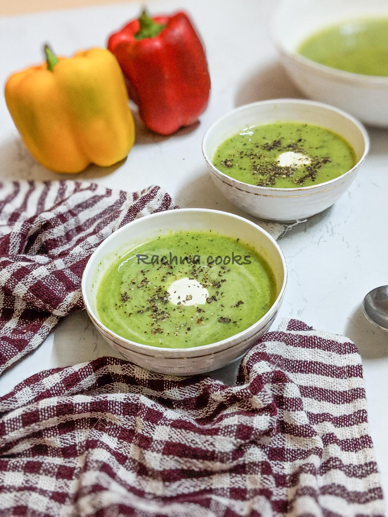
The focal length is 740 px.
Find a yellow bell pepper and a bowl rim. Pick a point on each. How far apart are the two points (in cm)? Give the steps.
Yellow bell pepper: pixel (72, 110), depth ~ 56.7 cm
Bowl rim: pixel (199, 347), depth ~ 41.3 cm
Offset across the image ~ 18.8 cm
Depth offset = 56.7 - 41.3 = 15.4 cm
Total distance = sqrt(offset across the image**2 + depth offset**2) = sqrt(18.8**2 + 15.4**2) = 24.3 cm
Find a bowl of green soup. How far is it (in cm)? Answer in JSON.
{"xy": [184, 289], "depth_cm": 46.9}
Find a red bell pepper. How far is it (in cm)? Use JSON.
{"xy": [163, 70], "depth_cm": 59.6}
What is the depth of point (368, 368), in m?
0.450
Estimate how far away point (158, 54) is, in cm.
58.9
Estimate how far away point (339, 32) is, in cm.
69.3
